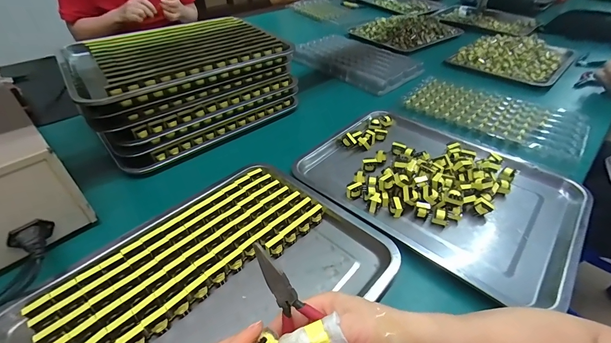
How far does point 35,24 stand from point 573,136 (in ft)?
7.835

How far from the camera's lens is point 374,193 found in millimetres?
437

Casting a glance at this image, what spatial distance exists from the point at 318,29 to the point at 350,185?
971 mm

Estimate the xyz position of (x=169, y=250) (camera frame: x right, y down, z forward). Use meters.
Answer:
(-0.172, 0.100, 0.365)

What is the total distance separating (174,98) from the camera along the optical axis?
507mm

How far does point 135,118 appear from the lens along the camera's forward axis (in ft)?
1.577

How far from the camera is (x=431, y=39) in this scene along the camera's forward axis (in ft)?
3.322

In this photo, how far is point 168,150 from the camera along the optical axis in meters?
0.527

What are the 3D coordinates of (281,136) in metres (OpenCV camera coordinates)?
(-0.084, -0.121, 1.005)

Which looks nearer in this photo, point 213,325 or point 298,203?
point 213,325

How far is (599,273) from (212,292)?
4.715ft

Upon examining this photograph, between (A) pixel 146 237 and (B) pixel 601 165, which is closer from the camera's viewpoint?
(A) pixel 146 237

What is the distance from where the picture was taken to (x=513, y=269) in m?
0.356

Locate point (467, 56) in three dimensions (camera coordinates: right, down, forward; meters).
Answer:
(0.476, -0.339, 0.852)

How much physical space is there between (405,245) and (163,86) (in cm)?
44.4

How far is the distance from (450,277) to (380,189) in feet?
0.492

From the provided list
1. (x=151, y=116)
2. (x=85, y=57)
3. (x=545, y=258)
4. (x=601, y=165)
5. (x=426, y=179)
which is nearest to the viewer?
(x=545, y=258)

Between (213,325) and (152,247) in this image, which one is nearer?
(213,325)

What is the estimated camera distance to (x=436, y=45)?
1.013 metres

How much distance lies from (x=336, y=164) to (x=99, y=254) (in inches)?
14.95

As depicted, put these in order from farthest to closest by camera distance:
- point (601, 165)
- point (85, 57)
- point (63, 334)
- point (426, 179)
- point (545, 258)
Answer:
point (601, 165), point (85, 57), point (426, 179), point (545, 258), point (63, 334)

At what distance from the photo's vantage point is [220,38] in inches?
23.39

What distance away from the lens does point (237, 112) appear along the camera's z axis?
602 millimetres
